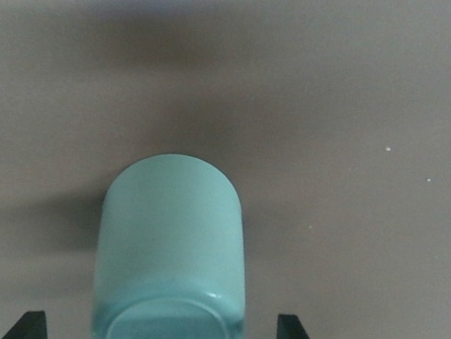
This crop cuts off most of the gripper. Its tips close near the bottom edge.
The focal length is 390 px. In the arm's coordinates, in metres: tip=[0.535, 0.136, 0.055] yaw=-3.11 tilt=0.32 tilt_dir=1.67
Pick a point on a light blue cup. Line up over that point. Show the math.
Light blue cup: pixel (170, 275)
Spot straight below the gripper: (165, 323)
Gap right in the image: about 0.003 m
Gap up in the image: about 0.039 m
Image right, in the arm's axes = (cos(yaw), sin(yaw)) = (cos(-3.11), sin(-3.11)) = (-1.000, -0.032)
Image up, in the arm's axes = (-sin(yaw), cos(yaw)) = (0.032, -1.000)
Move = gap right * image right + gap up * image up = 0.003 * (-1.000, -0.032) + 0.039 * (0.032, -1.000) = (-0.002, -0.039) m
Goal = tip + move = (0.535, 0.136) + (-0.002, -0.039) = (0.533, 0.097) m
Distance to move = sqrt((-0.002)^2 + (-0.039)^2) = 0.039 m
Lined up before the move (within 0.02 m)? 0.039 >= 0.02, so no
